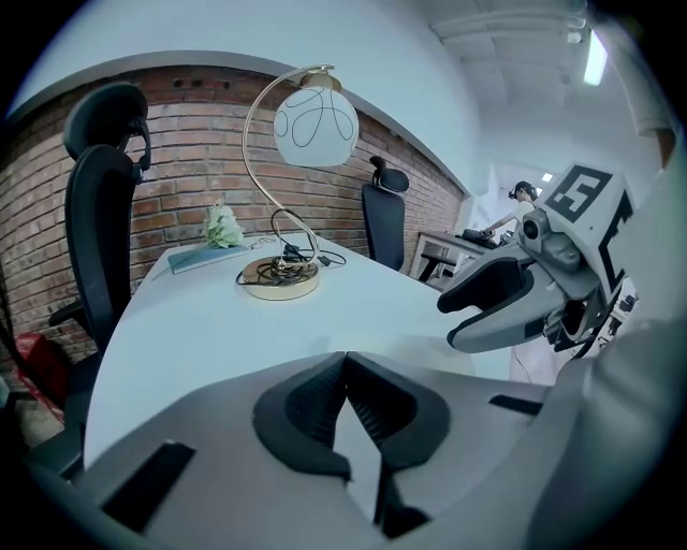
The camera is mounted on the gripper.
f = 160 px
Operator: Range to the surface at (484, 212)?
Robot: The camera is 250.8 cm from the surface at (484, 212).
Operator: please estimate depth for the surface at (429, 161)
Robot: 121.0 cm.
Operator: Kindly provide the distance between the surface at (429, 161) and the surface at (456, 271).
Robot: About 213.6 cm apart.
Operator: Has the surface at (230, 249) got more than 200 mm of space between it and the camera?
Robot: Yes.
